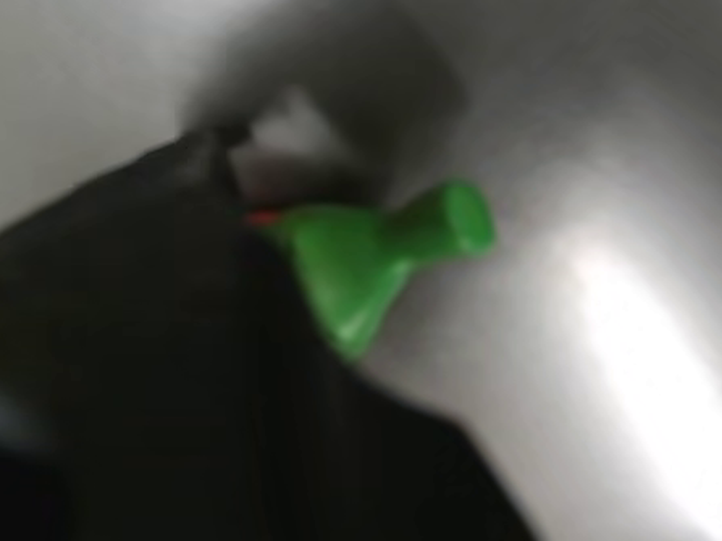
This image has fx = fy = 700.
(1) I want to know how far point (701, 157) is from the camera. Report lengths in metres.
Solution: 0.108 metres.
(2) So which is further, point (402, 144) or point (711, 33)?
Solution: Point (402, 144).
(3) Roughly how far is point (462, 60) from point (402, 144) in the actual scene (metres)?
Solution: 0.018 metres.
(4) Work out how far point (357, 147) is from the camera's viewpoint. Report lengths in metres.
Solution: 0.118 metres.
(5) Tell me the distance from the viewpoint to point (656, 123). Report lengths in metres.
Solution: 0.106 metres.
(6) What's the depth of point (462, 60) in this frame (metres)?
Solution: 0.106 metres.
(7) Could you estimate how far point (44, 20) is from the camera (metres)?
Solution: 0.110 metres.
